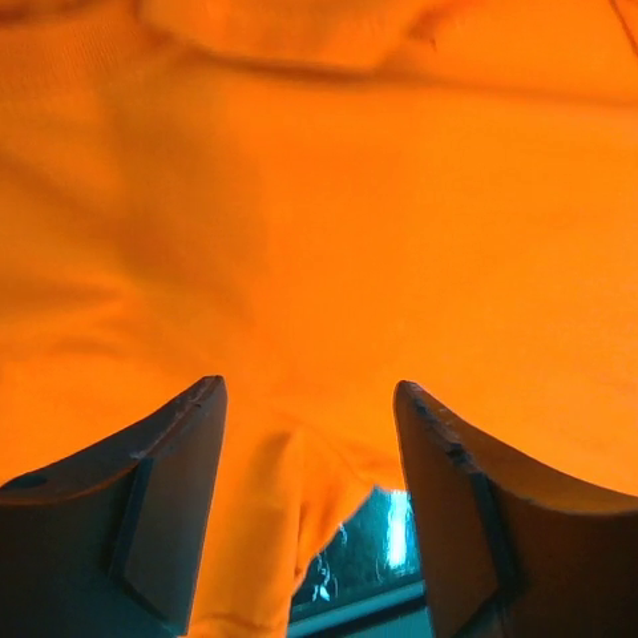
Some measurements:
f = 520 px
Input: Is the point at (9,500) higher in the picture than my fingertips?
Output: No.
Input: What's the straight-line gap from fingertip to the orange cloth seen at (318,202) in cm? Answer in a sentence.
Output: The Euclidean distance from the gripper fingertips to the orange cloth seen at (318,202) is 9.2 cm.
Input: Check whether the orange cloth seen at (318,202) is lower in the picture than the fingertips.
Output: No.
